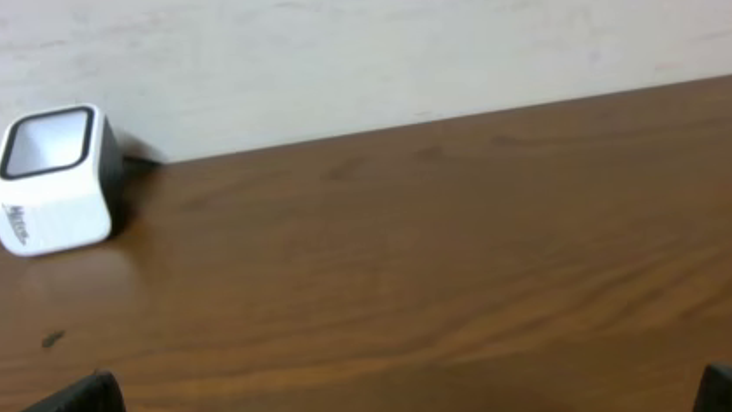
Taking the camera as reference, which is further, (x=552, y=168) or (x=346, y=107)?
(x=346, y=107)

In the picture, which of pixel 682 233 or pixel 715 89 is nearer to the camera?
pixel 682 233

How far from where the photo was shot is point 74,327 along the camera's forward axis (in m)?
0.40

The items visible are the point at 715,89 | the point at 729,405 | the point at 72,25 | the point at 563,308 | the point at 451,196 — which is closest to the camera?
the point at 729,405

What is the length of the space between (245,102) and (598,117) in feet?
1.18

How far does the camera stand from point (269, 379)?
12.87 inches

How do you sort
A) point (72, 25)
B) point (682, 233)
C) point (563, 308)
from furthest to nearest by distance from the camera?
point (72, 25) > point (682, 233) > point (563, 308)

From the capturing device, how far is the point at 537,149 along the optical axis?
524 millimetres

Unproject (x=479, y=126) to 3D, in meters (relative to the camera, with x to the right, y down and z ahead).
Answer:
(0.119, -0.082, 0.584)

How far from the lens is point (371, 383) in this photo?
31.2cm

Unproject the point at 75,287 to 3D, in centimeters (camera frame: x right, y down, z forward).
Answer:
(-21.8, 6.1, 43.8)

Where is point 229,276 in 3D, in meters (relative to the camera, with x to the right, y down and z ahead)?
(-0.099, 0.052, 0.421)

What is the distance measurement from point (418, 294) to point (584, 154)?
23.3 cm

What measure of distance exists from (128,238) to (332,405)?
0.28m

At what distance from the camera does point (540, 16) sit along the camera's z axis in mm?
560

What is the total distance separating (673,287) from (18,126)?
539 mm

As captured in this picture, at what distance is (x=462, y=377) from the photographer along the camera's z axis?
306 millimetres

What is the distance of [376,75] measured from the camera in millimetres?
580

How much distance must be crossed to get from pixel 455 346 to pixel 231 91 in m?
0.37

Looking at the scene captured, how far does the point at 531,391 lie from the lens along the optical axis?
0.29 metres

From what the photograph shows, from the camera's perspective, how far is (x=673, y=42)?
0.58m

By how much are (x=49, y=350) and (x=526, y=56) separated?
491 millimetres

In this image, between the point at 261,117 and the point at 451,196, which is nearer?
the point at 451,196
